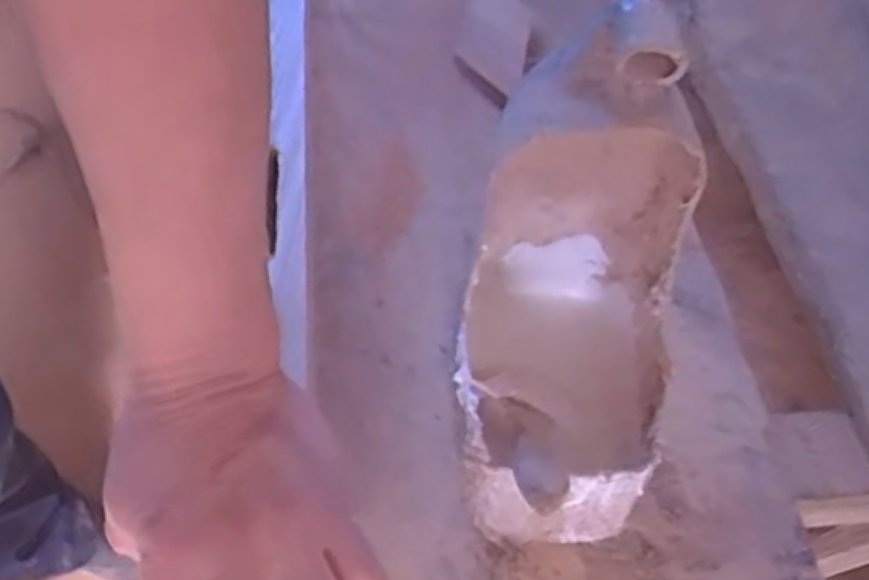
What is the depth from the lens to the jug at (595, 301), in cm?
44.0
